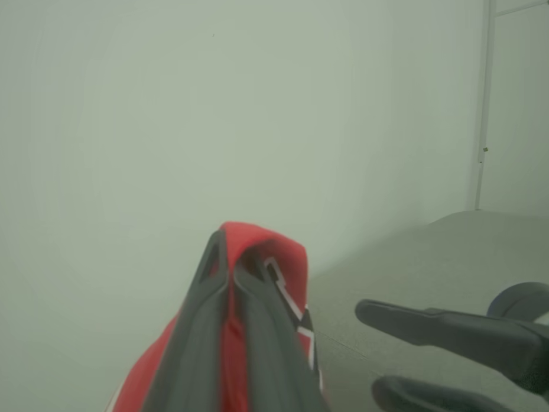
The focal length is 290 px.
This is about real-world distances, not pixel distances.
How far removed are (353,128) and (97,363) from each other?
0.870m

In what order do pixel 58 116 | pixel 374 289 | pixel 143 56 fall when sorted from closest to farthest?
pixel 58 116 < pixel 143 56 < pixel 374 289

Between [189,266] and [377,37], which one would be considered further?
[377,37]

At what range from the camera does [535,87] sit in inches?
38.92

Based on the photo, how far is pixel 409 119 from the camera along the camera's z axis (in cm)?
97.0

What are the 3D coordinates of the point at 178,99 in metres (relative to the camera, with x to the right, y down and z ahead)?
(-0.181, -0.205, 0.536)

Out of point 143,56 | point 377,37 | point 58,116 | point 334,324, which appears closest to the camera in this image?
point 58,116

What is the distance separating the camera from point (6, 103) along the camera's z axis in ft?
1.181

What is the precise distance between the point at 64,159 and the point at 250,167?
0.376 m

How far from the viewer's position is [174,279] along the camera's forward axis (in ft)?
1.918

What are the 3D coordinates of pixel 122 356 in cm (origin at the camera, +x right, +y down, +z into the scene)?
(-30.3, 30.4, 53.1)

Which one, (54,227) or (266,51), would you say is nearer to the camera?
(54,227)

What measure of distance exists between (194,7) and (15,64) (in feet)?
1.059

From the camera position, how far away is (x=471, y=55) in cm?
110.3

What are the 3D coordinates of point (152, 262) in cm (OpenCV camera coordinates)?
(-24.2, 11.2, 54.6)

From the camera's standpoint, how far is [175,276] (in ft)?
1.922

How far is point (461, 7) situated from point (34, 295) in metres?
1.470

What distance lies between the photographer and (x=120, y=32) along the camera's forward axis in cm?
45.0

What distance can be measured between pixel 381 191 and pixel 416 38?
0.524 metres

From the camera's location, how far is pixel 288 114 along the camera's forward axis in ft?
2.359

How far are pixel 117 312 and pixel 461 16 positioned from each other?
1412 mm

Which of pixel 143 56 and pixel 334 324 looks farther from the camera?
pixel 334 324

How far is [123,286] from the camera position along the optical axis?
514mm
